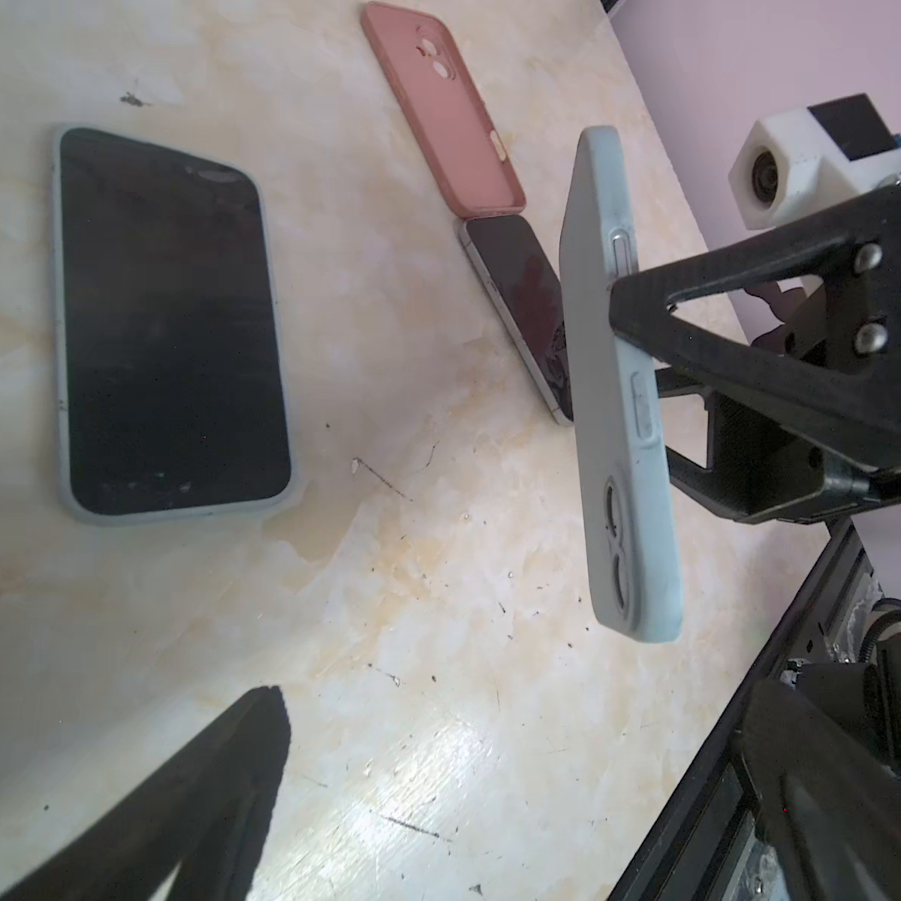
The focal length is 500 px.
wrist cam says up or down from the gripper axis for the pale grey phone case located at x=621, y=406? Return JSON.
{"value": "up"}
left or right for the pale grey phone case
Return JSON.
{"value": "right"}
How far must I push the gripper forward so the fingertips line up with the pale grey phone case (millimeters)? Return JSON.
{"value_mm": 66}
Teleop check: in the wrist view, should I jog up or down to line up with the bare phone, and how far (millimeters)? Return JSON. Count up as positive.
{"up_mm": 9}
